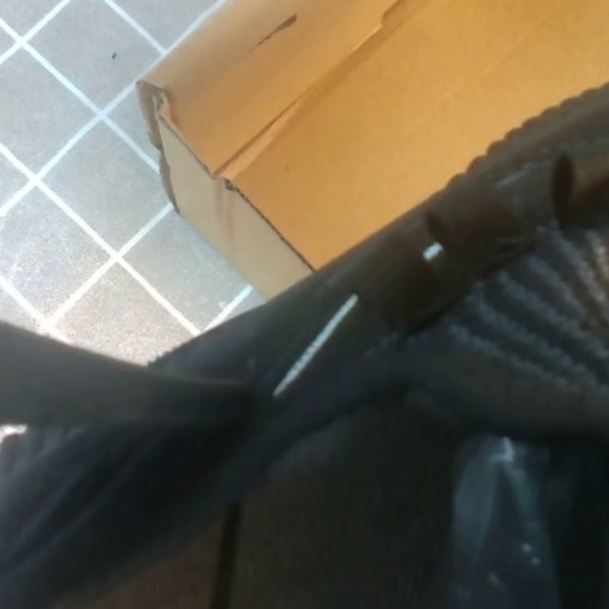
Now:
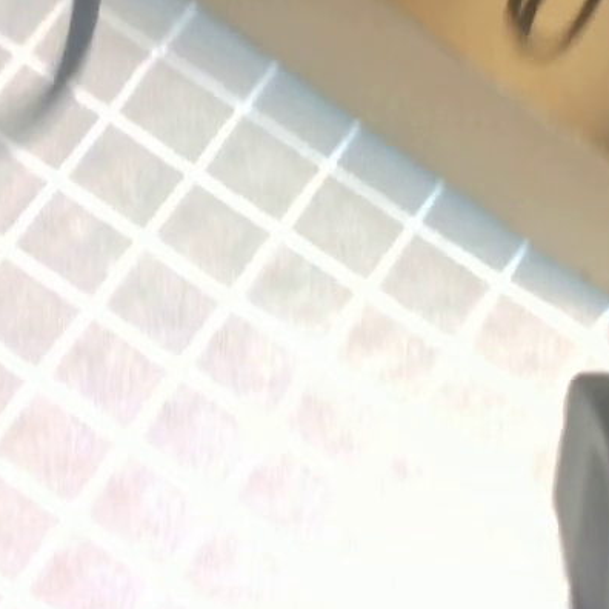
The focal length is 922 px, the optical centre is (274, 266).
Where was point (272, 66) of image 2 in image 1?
hidden
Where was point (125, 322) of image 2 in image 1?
out of view
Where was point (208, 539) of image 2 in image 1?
out of view
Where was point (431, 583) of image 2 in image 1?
out of view
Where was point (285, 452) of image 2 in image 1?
out of view
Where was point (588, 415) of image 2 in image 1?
on the gripper
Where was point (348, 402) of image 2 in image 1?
out of view
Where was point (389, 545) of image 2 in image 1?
out of view
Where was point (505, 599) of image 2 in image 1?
out of view
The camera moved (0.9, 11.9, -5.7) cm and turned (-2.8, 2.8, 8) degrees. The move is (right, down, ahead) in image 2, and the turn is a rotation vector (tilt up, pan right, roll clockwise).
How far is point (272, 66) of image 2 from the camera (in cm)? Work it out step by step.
In image 1: hidden, so can't triangulate
Depth by eye ≈ 43.7 cm
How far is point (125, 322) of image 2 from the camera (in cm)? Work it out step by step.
In image 1: out of view, so can't triangulate
Depth by eye ≈ 41.2 cm
